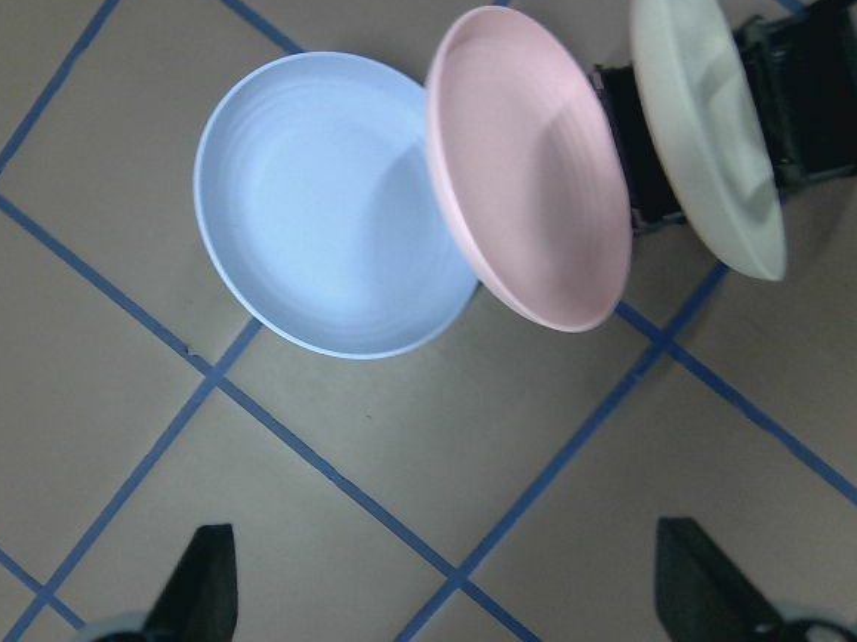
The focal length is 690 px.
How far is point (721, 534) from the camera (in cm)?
44.3
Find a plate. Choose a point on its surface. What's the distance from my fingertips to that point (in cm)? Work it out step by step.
Where the fingertips would meet: pixel (440, 535), depth ≈ 16.0 cm
Plate: pixel (326, 234), depth ≈ 44.5 cm
Ahead = object depth - fingertip depth = 44.5 - 16.0 = 28.5 cm
Right of the fingertips ≈ -5.2 cm
Down from the fingertips ≈ -9.3 cm
Straight-line distance = sqrt(ahead^2 + right^2 + down^2) = sqrt(28.5^2 + (-5.2)^2 + (-9.3)^2) = 30.4 cm
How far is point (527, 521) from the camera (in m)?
0.455
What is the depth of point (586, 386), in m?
0.444
